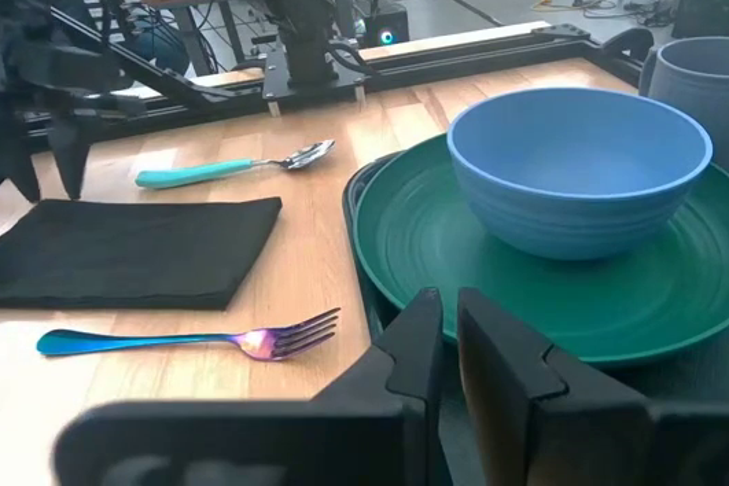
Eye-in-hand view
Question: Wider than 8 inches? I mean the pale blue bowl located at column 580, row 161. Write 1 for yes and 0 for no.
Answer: 0

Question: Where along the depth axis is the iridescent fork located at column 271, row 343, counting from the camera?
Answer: about 10.5 inches

